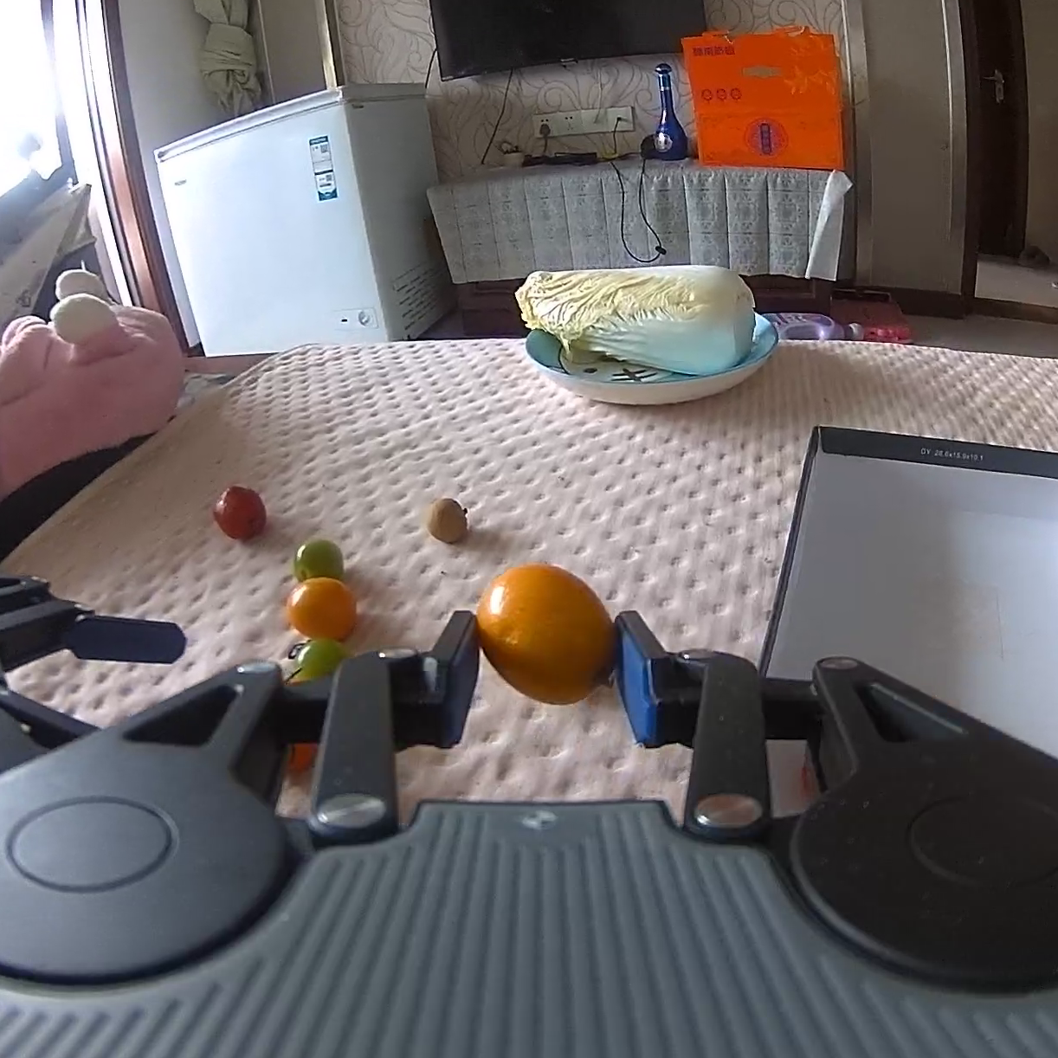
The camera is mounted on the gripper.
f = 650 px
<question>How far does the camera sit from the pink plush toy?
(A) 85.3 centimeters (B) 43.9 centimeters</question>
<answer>B</answer>
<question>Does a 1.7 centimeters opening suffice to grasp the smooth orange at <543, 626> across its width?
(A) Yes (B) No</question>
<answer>B</answer>
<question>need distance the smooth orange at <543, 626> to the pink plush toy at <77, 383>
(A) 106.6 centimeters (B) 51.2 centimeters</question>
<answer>B</answer>
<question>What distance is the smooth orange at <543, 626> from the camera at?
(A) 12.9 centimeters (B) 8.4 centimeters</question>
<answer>A</answer>
